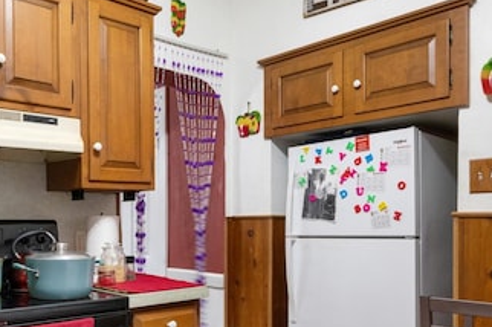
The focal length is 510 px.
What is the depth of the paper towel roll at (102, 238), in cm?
239.3
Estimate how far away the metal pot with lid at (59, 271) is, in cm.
182.4
